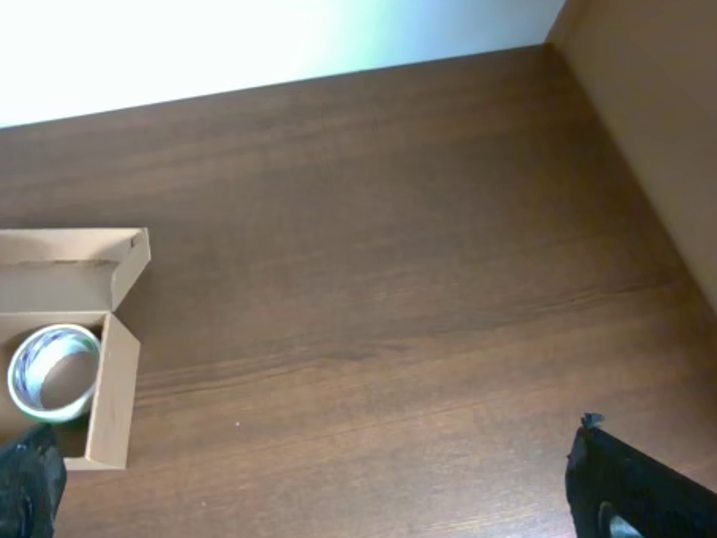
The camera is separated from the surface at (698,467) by 56.5 centimetres.
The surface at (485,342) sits 60.0 centimetres from the camera.
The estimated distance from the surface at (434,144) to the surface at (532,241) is 18.7 centimetres.
